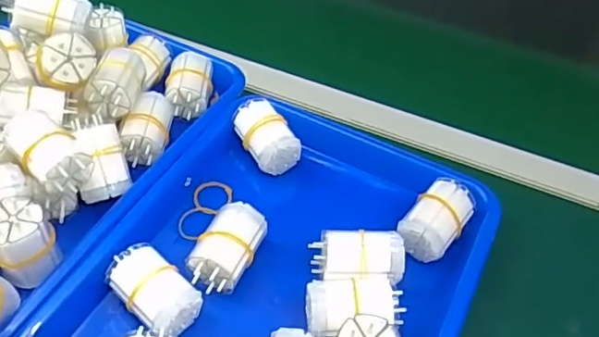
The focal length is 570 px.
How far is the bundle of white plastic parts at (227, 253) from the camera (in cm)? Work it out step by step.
Edges: (260, 212), (206, 294)
Physical size ~ 7.1 cm
Size in pixels = sqrt((260 - 206)**2 + (294 - 212)**2) = 98 px
Depth = focal length * physical size / size in pixels = 570 * 7.1 / 98 = 41.3 cm
